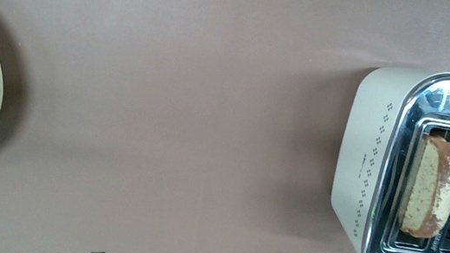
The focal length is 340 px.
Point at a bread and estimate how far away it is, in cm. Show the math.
Location: (432, 182)
Edge pixels: (418, 236), (443, 139)
Span in the image = sqrt((443 - 418)^2 + (236 - 139)^2) = 100 px
True span: about 10.3 cm
Distance from the camera = focal length * true span / span in the image = 340 * 10.3 / 100 = 35.0 cm
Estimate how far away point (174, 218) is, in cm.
57.6
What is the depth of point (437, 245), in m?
0.376
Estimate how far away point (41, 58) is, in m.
0.522
